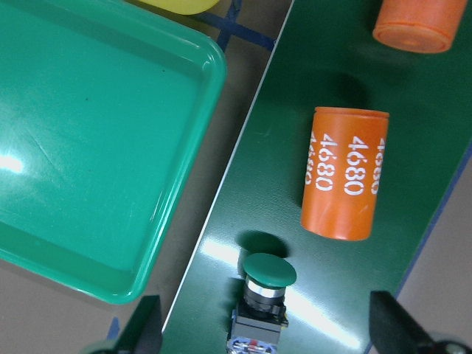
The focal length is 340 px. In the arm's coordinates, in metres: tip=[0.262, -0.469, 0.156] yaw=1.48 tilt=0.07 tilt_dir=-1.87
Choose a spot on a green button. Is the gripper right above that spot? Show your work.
Green button: at (271, 271)
Spot straight below the gripper: (262, 243)
Gap right in the picture ~ 0.005 m
Gap up in the picture ~ -0.015 m
Picture right, in the arm's axes = (cos(yaw), sin(yaw)) = (cos(1.48), sin(1.48)) = (0.091, 0.996)
Picture up, in the arm's axes = (-sin(yaw), cos(yaw)) = (-0.996, 0.091)
Move = gap right * picture right + gap up * picture up = 0.005 * (0.091, 0.996) + (-0.015) * (-0.996, 0.091) = (0.015, 0.004) m
New position = tip + move = (0.262, -0.469) + (0.015, 0.004) = (0.277, -0.465) m
Length of the move = sqrt(0.015**2 + 0.004**2) = 0.016 m
Lined up (within 0.02 m)? 0.016 < 0.02, so yes
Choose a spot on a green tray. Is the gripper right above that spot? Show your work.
Green tray: at (110, 86)
Spot straight below the gripper: (262, 243)
Gap right in the picture ~ -0.134 m
Gap up in the picture ~ 0.127 m
Picture right, in the arm's axes = (cos(yaw), sin(yaw)) = (cos(1.48), sin(1.48)) = (0.091, 0.996)
Picture up, in the arm's axes = (-sin(yaw), cos(yaw)) = (-0.996, 0.091)
Move = gap right * picture right + gap up * picture up = -0.134 * (0.091, 0.996) + 0.127 * (-0.996, 0.091) = (-0.139, -0.122) m
New position = tip + move = (0.262, -0.469) + (-0.139, -0.122) = (0.123, -0.591) m
Length of the move = sqrt((-0.139)**2 + (-0.122)**2) = 0.185 m
Lined up (within 0.02 m)? 0.185 >= 0.02, so no
